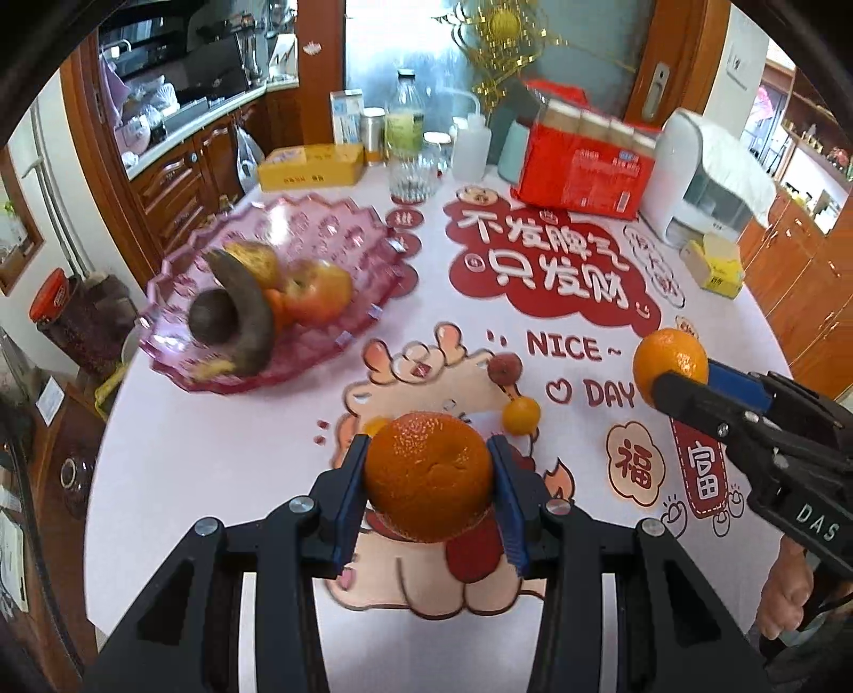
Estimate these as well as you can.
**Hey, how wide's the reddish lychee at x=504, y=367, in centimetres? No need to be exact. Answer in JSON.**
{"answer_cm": 3}

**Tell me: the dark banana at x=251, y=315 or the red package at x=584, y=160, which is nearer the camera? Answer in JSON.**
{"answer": "dark banana"}

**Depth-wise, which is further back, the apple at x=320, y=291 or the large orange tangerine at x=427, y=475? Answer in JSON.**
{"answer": "apple"}

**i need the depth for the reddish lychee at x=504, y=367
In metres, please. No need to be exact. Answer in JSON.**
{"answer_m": 0.29}

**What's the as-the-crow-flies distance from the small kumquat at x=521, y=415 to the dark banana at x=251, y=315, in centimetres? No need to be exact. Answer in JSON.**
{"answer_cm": 24}

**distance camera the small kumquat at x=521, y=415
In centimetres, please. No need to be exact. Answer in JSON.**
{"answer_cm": 26}

